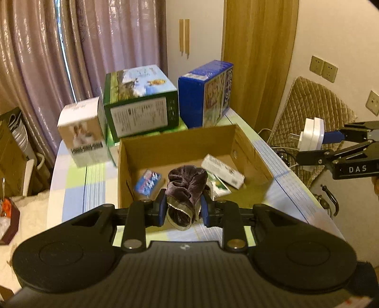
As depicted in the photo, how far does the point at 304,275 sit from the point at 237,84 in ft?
2.847

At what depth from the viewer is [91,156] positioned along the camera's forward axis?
525mm

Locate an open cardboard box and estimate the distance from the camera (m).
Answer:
(176, 142), 0.498 m

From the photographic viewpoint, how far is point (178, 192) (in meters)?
0.141

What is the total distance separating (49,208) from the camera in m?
0.410

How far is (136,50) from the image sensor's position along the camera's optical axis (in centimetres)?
125.0

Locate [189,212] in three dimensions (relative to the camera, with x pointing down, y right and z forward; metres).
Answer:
(0.049, 0.004, 0.132)

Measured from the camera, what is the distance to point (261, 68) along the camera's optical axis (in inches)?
30.85

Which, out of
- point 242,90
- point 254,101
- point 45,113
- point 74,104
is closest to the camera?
point 74,104

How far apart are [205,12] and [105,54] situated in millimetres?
882

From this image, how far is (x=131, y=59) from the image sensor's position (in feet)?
4.143

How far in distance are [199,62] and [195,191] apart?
0.899 m

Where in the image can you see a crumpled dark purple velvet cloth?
(187, 189)

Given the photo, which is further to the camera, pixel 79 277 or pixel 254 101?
pixel 254 101

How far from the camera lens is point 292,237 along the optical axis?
0.187 feet

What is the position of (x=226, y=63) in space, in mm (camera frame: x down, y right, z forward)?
(-356, 174, 651)

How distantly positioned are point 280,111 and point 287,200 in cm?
78.2

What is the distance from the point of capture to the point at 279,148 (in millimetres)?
1020

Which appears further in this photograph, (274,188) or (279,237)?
(274,188)
